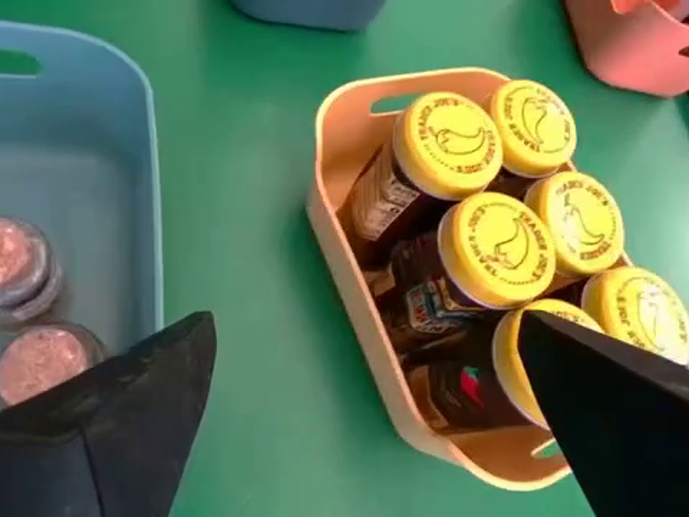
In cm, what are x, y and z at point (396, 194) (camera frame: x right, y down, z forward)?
(2.4, -3.0, 21.8)

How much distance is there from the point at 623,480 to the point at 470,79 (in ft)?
0.796

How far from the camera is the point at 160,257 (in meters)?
0.175

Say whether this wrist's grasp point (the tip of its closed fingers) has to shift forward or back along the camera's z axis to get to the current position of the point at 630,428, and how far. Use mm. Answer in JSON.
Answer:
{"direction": "back", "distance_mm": 33}

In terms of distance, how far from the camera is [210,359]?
3.88 inches

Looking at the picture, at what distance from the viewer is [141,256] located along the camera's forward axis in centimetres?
23.4

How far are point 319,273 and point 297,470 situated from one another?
0.360ft

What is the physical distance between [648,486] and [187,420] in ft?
0.256

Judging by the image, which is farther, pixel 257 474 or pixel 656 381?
pixel 257 474

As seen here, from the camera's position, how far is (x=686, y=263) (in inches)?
15.54

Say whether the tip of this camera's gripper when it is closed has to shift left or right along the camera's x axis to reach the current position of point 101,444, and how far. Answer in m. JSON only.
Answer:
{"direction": "left", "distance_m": 0.037}

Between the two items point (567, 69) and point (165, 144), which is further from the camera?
point (567, 69)

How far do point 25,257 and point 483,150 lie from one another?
193mm

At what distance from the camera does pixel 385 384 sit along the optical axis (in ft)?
0.797

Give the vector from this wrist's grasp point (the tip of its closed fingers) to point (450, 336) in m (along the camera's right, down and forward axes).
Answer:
(0.044, 0.018, 0.112)

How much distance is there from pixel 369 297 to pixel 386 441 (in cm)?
8.8

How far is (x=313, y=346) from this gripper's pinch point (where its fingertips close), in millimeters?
160

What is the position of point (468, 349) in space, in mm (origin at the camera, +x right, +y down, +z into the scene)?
(53, 39, 203)

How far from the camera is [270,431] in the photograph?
0.790 feet

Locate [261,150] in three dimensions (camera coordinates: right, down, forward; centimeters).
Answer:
(-5.4, -7.1, 30.2)

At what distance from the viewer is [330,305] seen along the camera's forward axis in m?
0.278

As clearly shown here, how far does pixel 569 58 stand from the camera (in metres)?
0.453

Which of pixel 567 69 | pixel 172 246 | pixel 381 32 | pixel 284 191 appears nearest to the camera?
pixel 172 246

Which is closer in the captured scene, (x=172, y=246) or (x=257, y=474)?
(x=257, y=474)

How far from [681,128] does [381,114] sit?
0.369 meters

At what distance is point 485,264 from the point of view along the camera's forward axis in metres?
0.186

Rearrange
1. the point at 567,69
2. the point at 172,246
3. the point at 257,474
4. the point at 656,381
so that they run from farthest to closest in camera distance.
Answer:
the point at 567,69, the point at 172,246, the point at 257,474, the point at 656,381
